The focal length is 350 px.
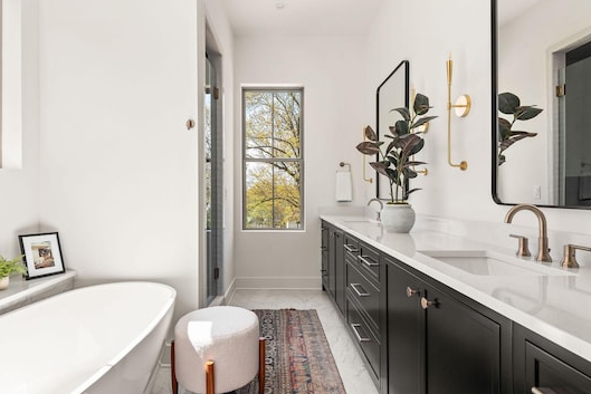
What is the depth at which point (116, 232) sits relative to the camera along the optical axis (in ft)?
7.04

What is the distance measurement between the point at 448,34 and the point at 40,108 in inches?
102

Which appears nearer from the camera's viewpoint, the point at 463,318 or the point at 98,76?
the point at 463,318

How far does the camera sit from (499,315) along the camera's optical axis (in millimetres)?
892

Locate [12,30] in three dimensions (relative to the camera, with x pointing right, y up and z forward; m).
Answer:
(-1.67, 0.99, 1.93)

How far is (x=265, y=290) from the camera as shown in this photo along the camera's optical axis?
392 centimetres

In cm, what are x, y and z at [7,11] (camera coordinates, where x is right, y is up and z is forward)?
(-170, 110, 193)

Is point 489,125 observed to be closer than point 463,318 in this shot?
No

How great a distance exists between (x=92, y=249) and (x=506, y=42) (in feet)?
8.35

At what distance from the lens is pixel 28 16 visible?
200 cm

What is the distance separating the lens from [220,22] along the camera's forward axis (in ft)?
10.2

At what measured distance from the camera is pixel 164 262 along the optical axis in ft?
7.08

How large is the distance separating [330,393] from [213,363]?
2.45 ft

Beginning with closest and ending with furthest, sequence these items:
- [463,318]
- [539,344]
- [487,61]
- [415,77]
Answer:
[539,344]
[463,318]
[487,61]
[415,77]

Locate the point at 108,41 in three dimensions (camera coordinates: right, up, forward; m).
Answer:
(-1.18, 0.98, 2.11)

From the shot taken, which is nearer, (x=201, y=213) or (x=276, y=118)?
(x=201, y=213)

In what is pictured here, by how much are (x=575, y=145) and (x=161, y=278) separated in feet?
7.05

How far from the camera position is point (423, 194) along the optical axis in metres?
2.57

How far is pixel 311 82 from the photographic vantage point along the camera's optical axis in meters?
3.98

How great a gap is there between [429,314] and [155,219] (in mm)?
1637

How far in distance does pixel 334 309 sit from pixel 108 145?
2.40 meters

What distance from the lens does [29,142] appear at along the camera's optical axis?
2.02 m

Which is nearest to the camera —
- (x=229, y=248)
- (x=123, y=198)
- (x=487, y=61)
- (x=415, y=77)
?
(x=487, y=61)
